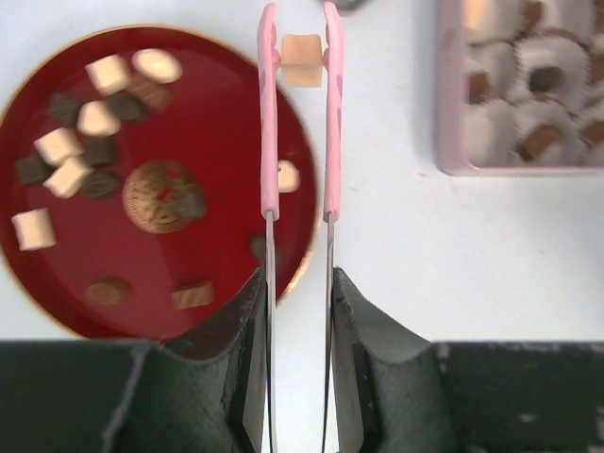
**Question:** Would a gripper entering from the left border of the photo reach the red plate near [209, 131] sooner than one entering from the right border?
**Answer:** yes

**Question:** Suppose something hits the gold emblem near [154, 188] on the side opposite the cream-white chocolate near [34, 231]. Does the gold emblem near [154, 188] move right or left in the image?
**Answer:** left

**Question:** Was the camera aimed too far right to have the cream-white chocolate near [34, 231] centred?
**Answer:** yes

